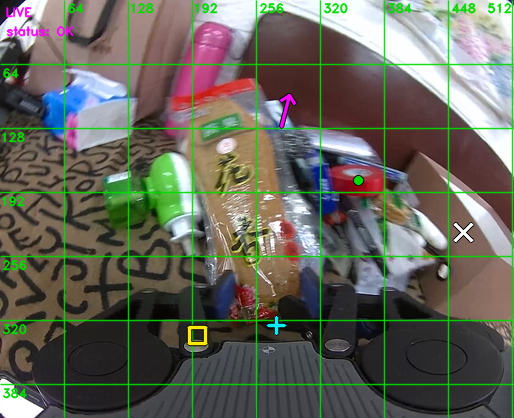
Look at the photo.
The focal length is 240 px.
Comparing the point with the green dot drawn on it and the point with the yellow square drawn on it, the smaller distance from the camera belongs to the point with the yellow square drawn on it.
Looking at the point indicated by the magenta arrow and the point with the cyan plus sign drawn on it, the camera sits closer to the point with the cyan plus sign drawn on it.
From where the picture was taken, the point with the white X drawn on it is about 229 millimetres away.
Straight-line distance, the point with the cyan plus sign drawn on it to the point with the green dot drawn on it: 183 millimetres.
